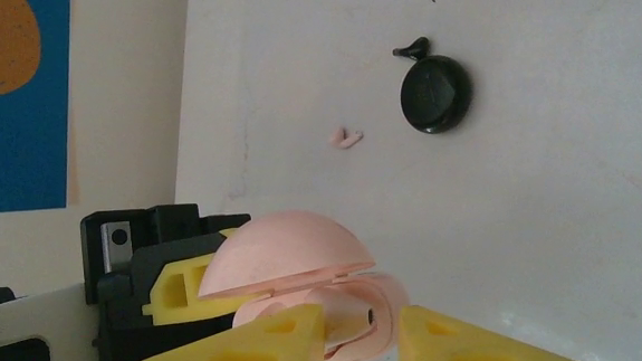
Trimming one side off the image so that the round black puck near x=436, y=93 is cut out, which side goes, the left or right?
right
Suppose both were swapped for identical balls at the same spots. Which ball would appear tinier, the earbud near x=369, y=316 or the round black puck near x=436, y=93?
the round black puck
